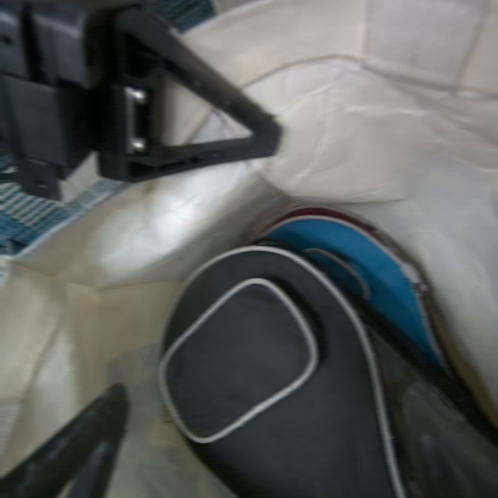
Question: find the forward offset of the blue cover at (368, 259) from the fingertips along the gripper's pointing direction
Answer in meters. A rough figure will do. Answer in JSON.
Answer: {"value_m": 0.15}

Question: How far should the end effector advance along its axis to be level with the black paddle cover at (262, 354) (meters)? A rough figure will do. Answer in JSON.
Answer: {"value_m": 0.10}

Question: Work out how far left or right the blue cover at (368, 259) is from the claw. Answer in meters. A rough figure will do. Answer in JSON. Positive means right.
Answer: {"right_m": 0.09}

